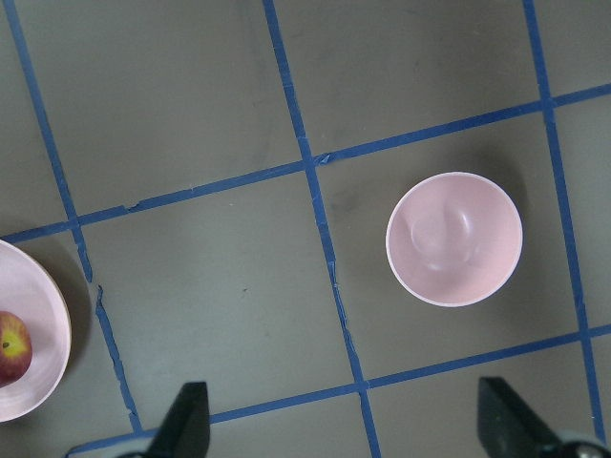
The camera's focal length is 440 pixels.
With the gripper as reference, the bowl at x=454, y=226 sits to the right.
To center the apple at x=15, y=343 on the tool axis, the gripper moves 11.6 in to the left and 3.0 in down.
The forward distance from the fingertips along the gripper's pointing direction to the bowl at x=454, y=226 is 11.0 in.
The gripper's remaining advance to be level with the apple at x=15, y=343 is 9.9 in.
